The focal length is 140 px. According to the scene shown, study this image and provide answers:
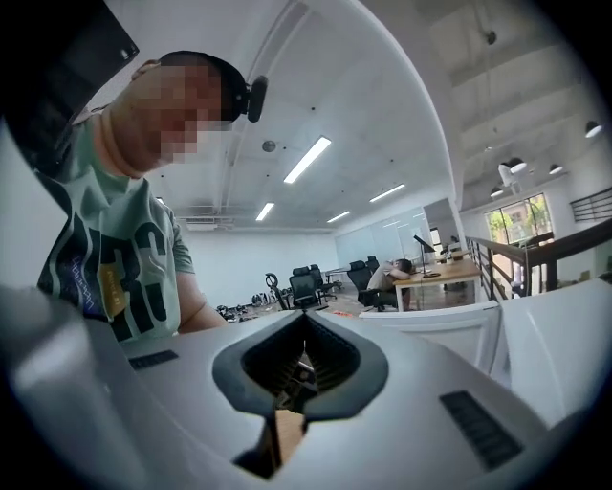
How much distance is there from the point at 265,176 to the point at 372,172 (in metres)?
3.230

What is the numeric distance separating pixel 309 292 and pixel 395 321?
2.445 meters

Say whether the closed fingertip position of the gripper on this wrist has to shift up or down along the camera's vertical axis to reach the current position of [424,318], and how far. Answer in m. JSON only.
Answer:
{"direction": "down", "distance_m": 0.125}

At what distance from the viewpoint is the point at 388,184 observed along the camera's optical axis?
14.965 ft

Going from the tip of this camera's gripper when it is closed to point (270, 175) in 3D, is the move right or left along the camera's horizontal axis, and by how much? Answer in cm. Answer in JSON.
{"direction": "left", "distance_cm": 96.1}

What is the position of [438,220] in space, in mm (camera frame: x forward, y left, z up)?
(3819, -4349, 709)

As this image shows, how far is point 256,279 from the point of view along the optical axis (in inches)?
193.43

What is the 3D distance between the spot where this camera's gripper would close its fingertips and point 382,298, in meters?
2.148

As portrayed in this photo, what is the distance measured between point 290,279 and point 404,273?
1934 millimetres

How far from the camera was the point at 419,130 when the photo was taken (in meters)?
2.321

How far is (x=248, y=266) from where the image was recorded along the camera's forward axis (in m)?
4.893

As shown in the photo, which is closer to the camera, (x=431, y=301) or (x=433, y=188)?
(x=431, y=301)

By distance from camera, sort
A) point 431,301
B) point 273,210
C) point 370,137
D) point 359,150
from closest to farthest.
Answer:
point 431,301 < point 370,137 < point 359,150 < point 273,210

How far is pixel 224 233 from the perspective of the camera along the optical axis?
4.750 metres

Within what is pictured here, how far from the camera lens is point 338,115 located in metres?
2.069

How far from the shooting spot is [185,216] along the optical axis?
11.530 feet

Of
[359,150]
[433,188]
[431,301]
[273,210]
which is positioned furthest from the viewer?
[273,210]

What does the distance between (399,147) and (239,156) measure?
151.69 inches

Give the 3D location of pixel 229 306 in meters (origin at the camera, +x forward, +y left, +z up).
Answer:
(4.243, 2.602, -2.153)

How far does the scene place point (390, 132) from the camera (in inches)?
97.95

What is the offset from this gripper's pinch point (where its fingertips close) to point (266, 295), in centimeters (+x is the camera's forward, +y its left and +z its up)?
(477.7, 145.4, -184.4)

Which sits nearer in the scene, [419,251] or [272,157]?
[272,157]

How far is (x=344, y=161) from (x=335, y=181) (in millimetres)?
942

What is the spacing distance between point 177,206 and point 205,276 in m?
2.373

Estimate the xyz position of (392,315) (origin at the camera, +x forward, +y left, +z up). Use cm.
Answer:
(31.8, -21.9, -18.9)

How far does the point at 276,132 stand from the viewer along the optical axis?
2.271 meters

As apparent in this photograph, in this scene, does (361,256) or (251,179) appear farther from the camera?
(361,256)
